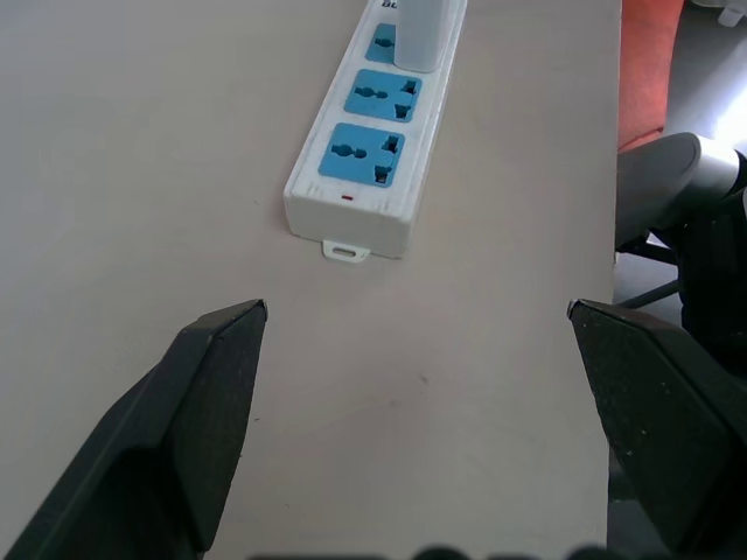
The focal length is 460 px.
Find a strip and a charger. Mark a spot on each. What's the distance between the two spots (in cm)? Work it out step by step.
Strip: pixel (370, 127), depth ≈ 20.5 cm
Charger: pixel (423, 34), depth ≈ 21.1 cm
Offset in the image plane ≈ 5.2 cm
Depth offset = 21.1 − 20.5 = 0.6 cm
Total distance = √(offset in the image plane² + depth offset²) = √(5.2² + 0.6²) = 5.2 cm
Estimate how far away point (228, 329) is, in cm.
8.0
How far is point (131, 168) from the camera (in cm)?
22.9
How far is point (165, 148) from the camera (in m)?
0.236
